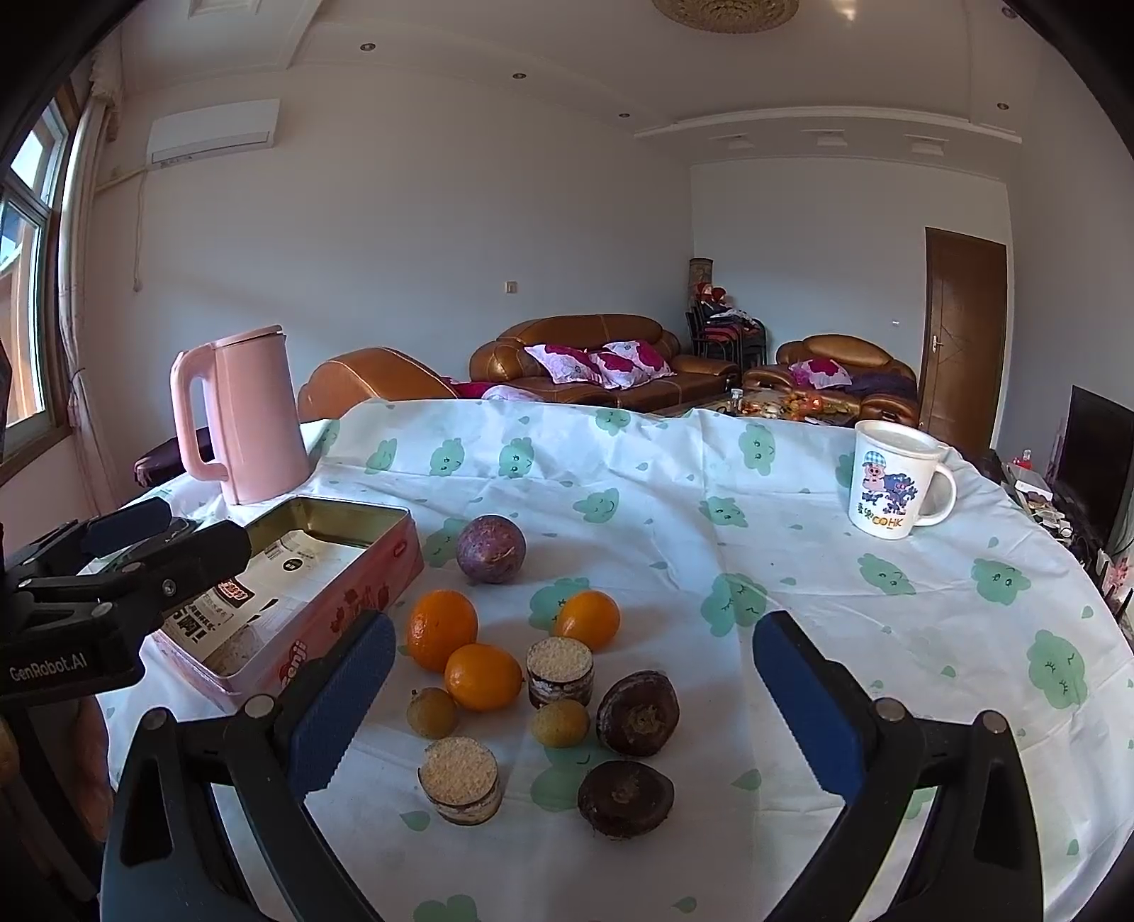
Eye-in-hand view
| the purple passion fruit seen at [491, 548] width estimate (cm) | 5 |
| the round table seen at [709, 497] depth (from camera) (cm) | 44 |
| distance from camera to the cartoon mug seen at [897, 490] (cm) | 32 |
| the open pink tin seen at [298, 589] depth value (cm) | 29 |
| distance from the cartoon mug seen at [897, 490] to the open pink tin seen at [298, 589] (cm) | 53 |
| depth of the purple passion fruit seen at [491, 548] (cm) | 29 |
